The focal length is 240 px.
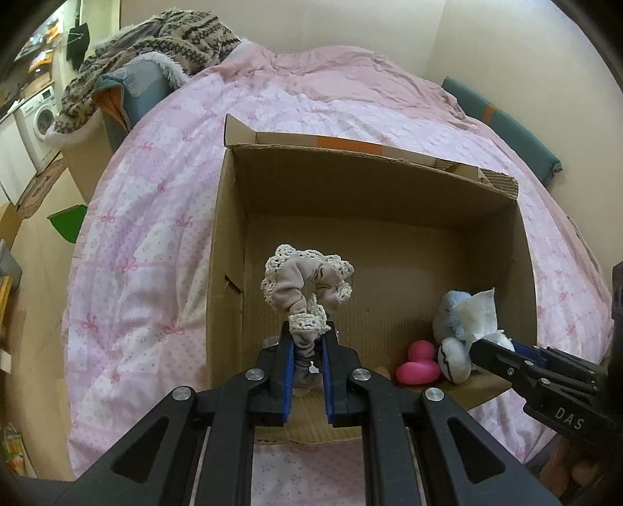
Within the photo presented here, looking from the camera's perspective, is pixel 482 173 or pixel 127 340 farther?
pixel 482 173

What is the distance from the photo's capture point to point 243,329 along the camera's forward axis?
21.0cm

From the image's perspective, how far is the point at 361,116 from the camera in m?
0.590

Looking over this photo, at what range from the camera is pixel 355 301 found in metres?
0.231

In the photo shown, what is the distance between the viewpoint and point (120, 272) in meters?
0.218

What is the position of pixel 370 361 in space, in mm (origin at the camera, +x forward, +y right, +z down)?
(214, 60, 93)

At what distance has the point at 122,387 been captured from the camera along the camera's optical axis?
15.3cm

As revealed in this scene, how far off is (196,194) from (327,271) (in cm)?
26.0

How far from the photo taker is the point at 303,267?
11.5cm

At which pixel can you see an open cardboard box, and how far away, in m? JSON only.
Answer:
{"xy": [230, 218], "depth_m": 0.156}

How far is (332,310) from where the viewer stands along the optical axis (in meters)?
0.121

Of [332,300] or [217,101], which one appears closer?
[332,300]

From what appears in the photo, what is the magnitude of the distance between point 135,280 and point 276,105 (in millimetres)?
564

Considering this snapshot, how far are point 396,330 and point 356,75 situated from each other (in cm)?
127.1

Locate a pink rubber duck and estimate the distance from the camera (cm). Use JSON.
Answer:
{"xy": [419, 364], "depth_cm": 18.5}

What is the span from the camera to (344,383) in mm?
77

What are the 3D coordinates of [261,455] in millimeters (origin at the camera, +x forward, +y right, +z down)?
(155, -40, 163)

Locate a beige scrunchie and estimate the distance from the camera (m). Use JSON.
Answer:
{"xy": [308, 284], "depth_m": 0.120}

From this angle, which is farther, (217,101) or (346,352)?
(217,101)
